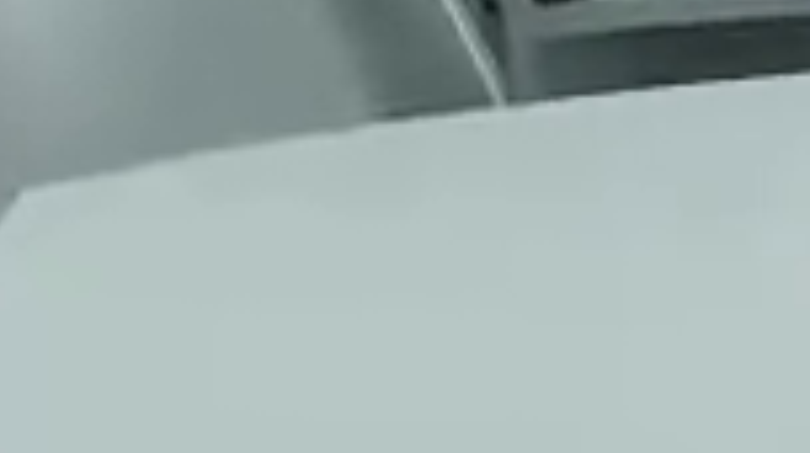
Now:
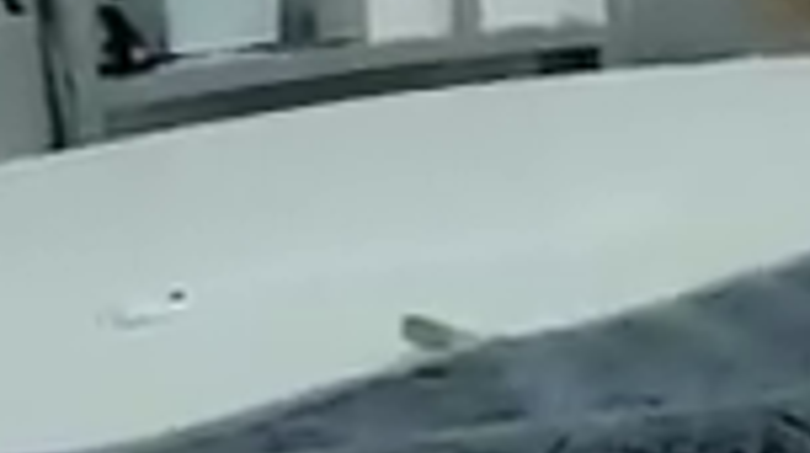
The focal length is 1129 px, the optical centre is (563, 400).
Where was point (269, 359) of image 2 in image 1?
out of view
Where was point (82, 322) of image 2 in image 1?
out of view
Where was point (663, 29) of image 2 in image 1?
out of view
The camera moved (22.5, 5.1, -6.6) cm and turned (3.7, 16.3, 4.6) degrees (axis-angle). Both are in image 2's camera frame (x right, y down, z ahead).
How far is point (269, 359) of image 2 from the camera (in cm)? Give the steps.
In image 1: out of view, so can't triangulate
Estimated depth ≈ 43.5 cm
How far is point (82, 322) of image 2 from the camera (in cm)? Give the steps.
In image 1: out of view, so can't triangulate
Estimated depth ≈ 49.3 cm
